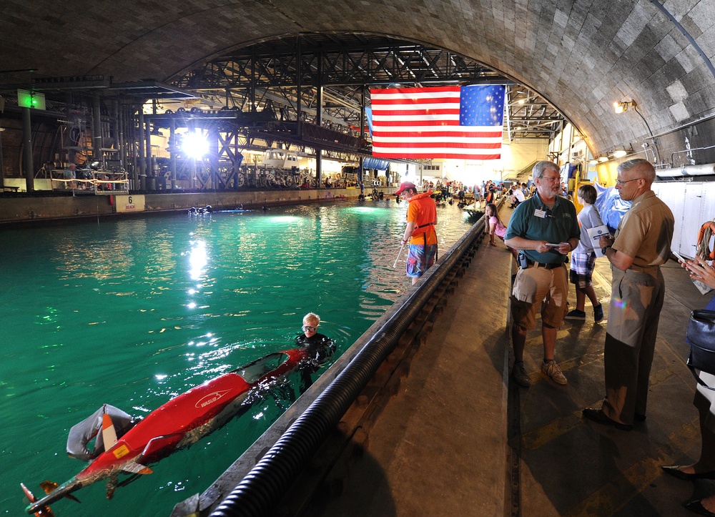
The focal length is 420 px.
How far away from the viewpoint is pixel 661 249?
9.58ft

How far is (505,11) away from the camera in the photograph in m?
11.4

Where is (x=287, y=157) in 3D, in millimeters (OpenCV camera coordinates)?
(-7051, -10196, 42344)

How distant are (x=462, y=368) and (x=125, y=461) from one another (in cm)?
278

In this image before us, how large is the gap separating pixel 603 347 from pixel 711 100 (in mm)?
5926

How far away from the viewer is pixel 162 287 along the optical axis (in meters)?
8.14

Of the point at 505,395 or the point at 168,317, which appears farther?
the point at 168,317

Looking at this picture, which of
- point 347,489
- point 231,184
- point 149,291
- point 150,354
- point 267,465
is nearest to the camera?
point 267,465

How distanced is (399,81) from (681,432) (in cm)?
2858

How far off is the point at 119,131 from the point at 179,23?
7881 millimetres

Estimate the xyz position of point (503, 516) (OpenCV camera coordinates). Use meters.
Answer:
(0.78, 1.37, 2.23)

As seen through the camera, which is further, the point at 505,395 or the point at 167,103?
the point at 167,103

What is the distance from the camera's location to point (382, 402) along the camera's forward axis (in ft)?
10.2

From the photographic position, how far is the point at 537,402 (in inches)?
141

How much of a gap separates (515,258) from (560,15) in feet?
18.5

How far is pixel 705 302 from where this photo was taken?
21.0 ft

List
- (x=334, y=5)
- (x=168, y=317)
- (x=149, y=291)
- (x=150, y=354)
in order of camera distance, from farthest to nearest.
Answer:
(x=334, y=5), (x=149, y=291), (x=168, y=317), (x=150, y=354)

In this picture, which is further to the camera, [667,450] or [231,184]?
[231,184]

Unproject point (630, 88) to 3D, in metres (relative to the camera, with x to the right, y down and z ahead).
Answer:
(6.61, -4.11, 10.12)

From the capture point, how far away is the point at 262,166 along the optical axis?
37.1m

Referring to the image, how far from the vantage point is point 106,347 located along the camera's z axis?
5477 millimetres

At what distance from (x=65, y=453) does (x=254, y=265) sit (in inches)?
274

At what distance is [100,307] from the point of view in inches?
273
